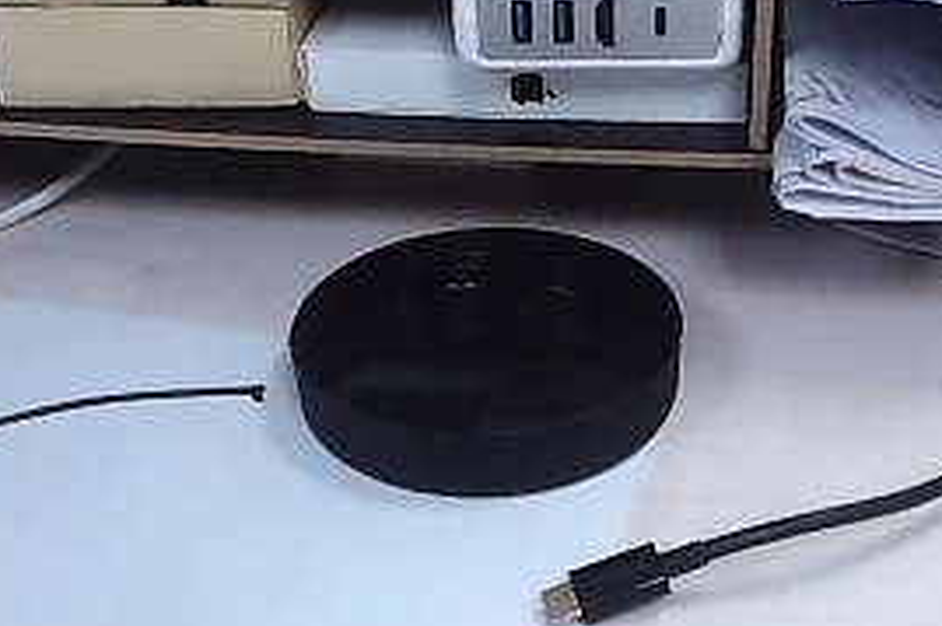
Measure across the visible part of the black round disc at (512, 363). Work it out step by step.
True size ≈ 9.5 cm
Endpoints: (292, 363), (677, 363)
Size in pixels = 677 - 292 = 385 px
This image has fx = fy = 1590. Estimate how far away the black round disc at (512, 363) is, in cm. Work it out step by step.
Distance = focal length × true size / size in pixels = 1590 × 9.5 / 385 = 39.2 cm
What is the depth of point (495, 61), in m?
0.433
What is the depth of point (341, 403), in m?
0.377
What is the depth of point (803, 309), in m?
0.441
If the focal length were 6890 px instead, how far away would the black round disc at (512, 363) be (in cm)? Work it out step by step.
Distance = focal length × true size / size in pixels = 6890 × 9.5 / 385 = 170.0 cm
